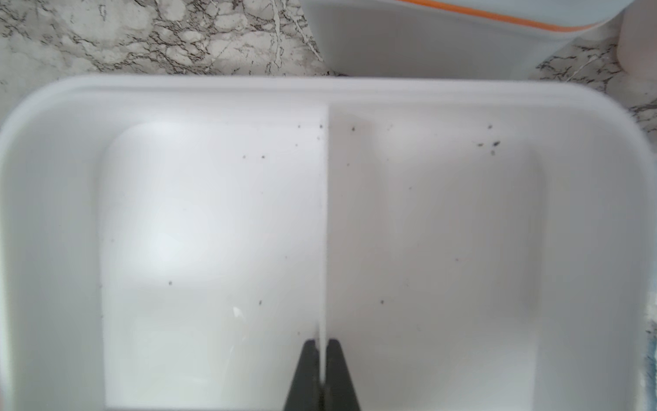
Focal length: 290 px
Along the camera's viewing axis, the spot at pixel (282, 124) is 92 mm out.
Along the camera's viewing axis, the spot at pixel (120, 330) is 97 mm out.
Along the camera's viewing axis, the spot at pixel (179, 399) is 98 mm out.
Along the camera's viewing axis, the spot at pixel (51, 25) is 312 mm out.
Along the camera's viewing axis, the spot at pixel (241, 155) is 93 mm out.
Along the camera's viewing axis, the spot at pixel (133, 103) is 79 mm out.
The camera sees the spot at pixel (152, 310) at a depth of 96 mm.
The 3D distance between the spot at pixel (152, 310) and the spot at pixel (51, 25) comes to 398 mm.
